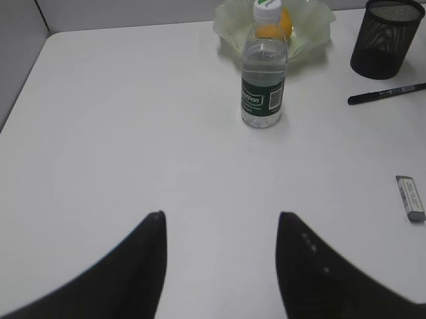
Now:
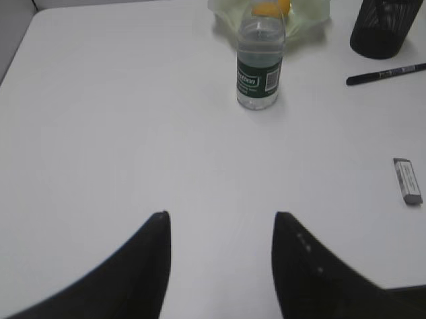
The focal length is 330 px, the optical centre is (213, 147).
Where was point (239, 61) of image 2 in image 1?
[244, 80]
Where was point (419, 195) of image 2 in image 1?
[423, 212]
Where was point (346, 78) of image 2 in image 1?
[347, 97]
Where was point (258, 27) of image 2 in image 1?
[262, 49]
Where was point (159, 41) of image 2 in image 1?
[166, 63]
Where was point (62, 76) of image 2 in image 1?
[73, 96]
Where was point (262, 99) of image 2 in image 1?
[266, 117]
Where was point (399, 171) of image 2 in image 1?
[402, 188]
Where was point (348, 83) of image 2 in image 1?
[349, 102]
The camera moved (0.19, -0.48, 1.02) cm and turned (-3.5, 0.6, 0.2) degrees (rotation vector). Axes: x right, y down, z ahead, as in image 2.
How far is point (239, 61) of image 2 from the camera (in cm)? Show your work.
Match in image 1: (244, 80)
Lens distortion: small
Corrected for the turn = (244, 80) rotated by (3.5, -0.6, -0.2) degrees = (241, 59)
Shift in x = 241 - 239 = 2 px, too small to triangulate
Depth ~ 41.7 cm
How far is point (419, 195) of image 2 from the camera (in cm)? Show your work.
Match in image 1: (423, 212)
Lens distortion: small
Corrected for the turn = (423, 212) rotated by (3.5, -0.6, -0.2) degrees = (416, 190)
Shift in y = 190 - 195 = -5 px, too small to triangulate
Depth ~ 36.3 cm
